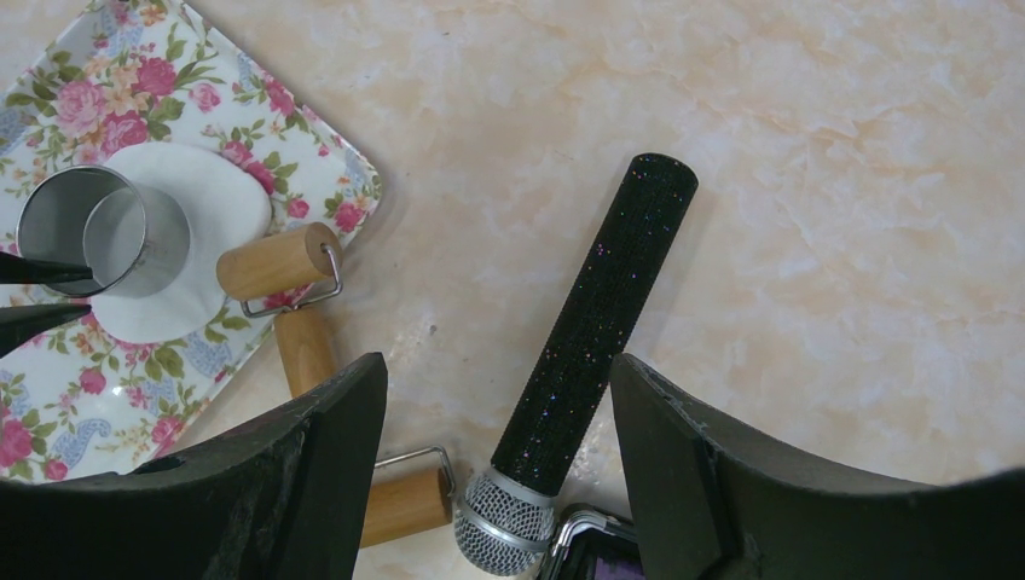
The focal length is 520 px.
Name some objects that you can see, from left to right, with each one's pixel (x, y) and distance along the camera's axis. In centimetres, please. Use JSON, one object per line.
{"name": "black plastic object", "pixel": [13, 270], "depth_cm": 21.7}
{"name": "black plastic object", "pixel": [18, 325], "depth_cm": 22.4}
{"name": "floral tray", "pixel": [77, 400], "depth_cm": 30.0}
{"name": "silver metal cup", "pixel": [134, 238], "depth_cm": 30.3}
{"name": "white round coaster", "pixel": [225, 208], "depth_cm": 29.9}
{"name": "wooden dough roller", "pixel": [418, 502], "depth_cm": 27.0}
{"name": "black microphone", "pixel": [504, 521], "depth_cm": 24.8}
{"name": "black plastic object", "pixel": [590, 543], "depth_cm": 25.9}

